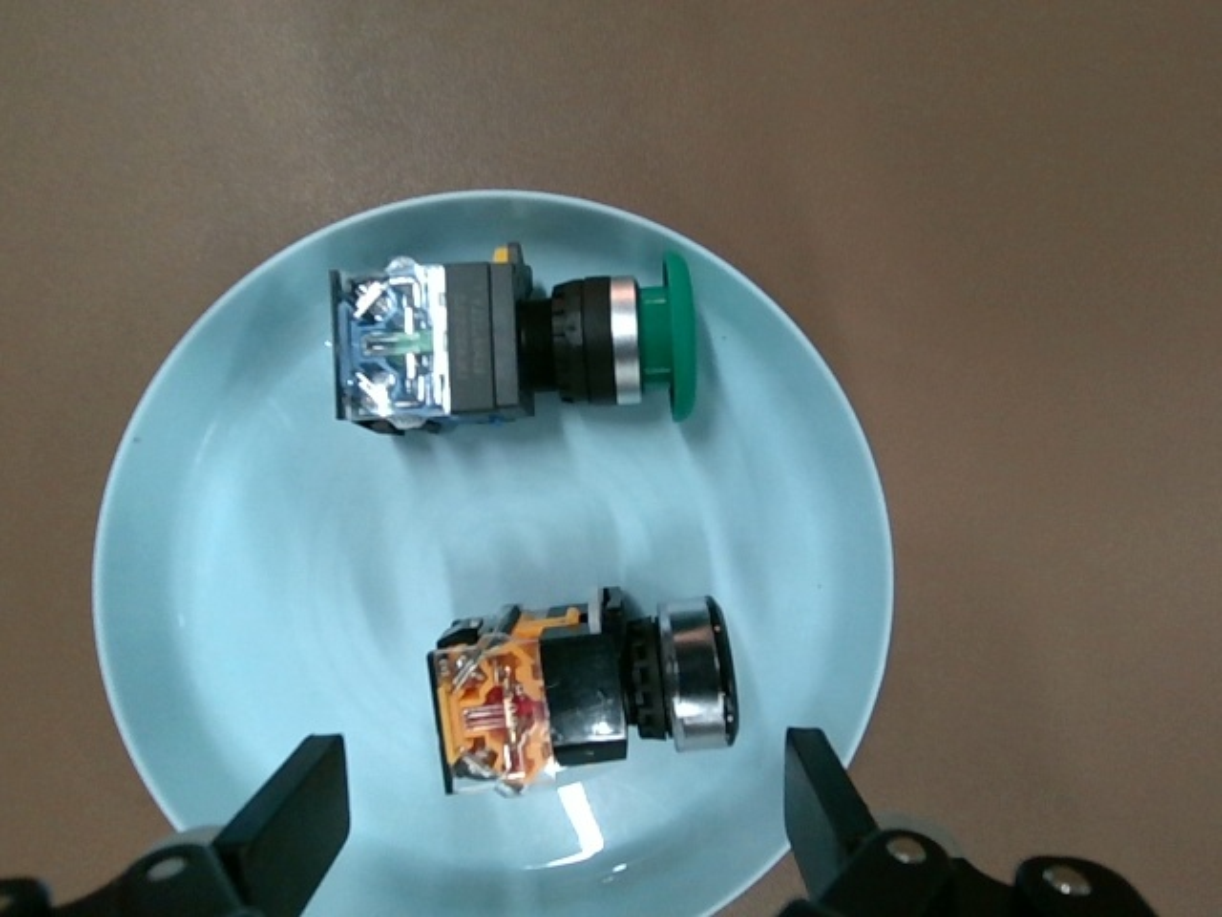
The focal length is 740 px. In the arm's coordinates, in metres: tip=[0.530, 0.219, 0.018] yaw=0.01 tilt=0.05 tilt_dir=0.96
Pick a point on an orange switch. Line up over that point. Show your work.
Orange switch: at (575, 694)
Spot straight below the gripper: (570, 746)
Error right in the picture ≈ 0.001 m
Error up in the picture ≈ 0.013 m
Picture right, in the arm's axes = (cos(yaw), sin(yaw)) = (cos(0.01), sin(0.01)) = (1.000, 0.010)
Picture up, in the arm's axes = (-sin(yaw), cos(yaw)) = (-0.010, 1.000)
Move = error right × picture right + error up × picture up = 0.001 × (1.000, 0.010) + 0.013 × (-0.010, 1.000) = (0.001, 0.013) m
New position = tip + move = (0.530, 0.219) + (0.001, 0.013) = (0.531, 0.232) m
Distance to move = √(0.001² + 0.013²) = 0.013 m
Lined up to begin with (within 0.02 m)? 0.013 < 0.02, so yes
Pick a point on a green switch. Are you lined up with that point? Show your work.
Green switch: at (506, 344)
Spot straight below the gripper: (570, 746)
Error right in the picture ≈ -0.012 m
Error up in the picture ≈ 0.088 m
Picture right, in the arm's axes = (cos(yaw), sin(yaw)) = (cos(0.01), sin(0.01)) = (1.000, 0.010)
Picture up, in the arm's axes = (-sin(yaw), cos(yaw)) = (-0.010, 1.000)
Move = error right × picture right + error up × picture up = -0.012 × (1.000, 0.010) + 0.088 × (-0.010, 1.000) = (-0.013, 0.088) m
New position = tip + move = (0.530, 0.219) + (-0.013, 0.088) = (0.517, 0.307) m
Distance to move = √((-0.013)² + 0.088²) = 0.089 m
Lined up (within 0.02 m)? 0.089 ≥ 0.02, so no
